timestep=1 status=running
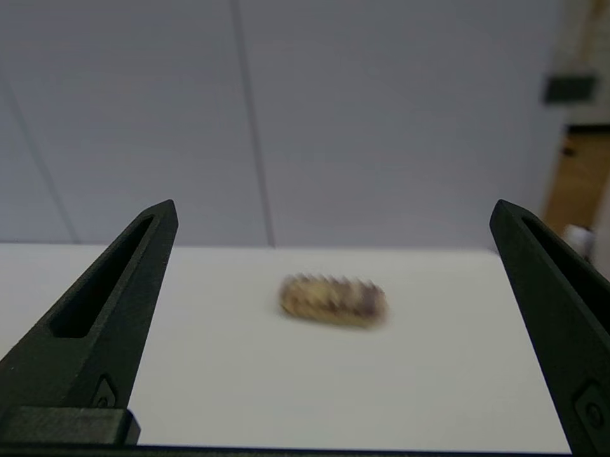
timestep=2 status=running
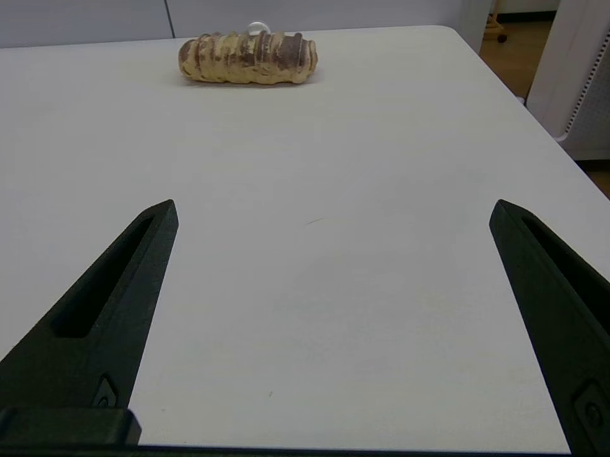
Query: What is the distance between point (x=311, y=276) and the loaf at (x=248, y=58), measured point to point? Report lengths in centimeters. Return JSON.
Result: {"estimate_cm": 29.0}
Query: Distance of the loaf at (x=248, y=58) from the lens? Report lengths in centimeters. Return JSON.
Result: {"estimate_cm": 44.0}
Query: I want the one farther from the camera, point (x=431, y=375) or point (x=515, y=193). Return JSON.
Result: {"estimate": "point (x=515, y=193)"}
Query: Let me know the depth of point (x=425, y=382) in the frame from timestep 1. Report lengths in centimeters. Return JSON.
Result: {"estimate_cm": 49.1}
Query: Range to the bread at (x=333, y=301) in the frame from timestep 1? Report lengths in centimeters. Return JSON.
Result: {"estimate_cm": 56.0}
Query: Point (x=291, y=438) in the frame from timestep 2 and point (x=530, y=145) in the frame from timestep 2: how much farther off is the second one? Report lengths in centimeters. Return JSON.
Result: {"estimate_cm": 17.0}
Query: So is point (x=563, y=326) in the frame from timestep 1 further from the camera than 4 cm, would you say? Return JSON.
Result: {"estimate": true}
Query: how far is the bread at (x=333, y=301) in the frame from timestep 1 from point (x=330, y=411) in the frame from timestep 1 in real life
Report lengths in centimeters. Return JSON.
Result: {"estimate_cm": 14.4}
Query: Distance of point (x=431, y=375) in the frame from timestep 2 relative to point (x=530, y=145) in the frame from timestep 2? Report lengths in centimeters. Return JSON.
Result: {"estimate_cm": 24.5}
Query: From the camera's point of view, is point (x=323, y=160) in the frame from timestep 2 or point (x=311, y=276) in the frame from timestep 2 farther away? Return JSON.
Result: {"estimate": "point (x=323, y=160) in the frame from timestep 2"}
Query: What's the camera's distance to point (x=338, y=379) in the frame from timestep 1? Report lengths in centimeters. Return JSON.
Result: {"estimate_cm": 50.4}
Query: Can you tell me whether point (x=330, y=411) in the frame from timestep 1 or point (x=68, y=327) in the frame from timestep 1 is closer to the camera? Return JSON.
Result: {"estimate": "point (x=68, y=327) in the frame from timestep 1"}
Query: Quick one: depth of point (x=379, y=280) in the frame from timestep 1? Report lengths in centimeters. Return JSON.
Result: {"estimate_cm": 65.6}
